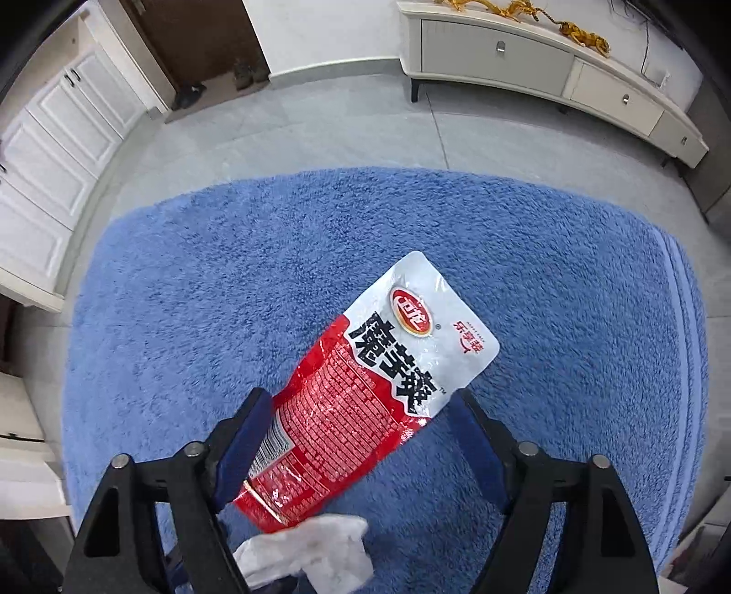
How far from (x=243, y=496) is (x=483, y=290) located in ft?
0.45

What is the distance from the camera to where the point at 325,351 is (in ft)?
0.36

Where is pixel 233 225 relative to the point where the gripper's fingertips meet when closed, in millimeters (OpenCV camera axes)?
(-71, -88, 9)

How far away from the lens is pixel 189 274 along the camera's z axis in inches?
5.33

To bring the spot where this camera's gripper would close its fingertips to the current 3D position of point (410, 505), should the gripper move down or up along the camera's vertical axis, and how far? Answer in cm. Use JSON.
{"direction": "down", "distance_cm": 3.8}

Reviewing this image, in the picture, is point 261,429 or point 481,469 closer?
point 481,469

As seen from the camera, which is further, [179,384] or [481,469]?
[179,384]

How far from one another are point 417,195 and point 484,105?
112.6 centimetres

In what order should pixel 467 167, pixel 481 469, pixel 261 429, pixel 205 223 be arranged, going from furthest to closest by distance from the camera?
pixel 467 167, pixel 205 223, pixel 261 429, pixel 481 469

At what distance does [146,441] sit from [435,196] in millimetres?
204

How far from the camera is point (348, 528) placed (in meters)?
0.09

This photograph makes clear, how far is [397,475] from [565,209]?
15.5cm

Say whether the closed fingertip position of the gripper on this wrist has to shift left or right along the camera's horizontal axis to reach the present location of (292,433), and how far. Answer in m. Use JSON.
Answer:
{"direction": "left", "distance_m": 0.028}

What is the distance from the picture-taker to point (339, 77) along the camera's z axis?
3.130 feet

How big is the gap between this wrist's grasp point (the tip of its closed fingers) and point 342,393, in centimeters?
2.7

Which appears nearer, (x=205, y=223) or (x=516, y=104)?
(x=205, y=223)

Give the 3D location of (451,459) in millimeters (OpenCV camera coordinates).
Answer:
(35, 55, 96)

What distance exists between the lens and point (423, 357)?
0.11 meters

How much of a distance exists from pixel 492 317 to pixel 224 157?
1167 mm

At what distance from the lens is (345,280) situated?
12.0 cm

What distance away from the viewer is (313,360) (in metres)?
0.11

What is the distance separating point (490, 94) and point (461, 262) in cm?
127.2

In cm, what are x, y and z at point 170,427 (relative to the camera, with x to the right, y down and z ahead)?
(-9.9, 5.7, 11.4)

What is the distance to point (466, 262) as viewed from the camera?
11.5cm

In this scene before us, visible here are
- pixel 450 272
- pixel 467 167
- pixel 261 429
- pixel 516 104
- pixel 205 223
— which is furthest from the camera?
pixel 516 104

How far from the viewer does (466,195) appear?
123 mm

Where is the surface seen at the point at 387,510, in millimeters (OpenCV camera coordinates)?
(11, 77, 93)
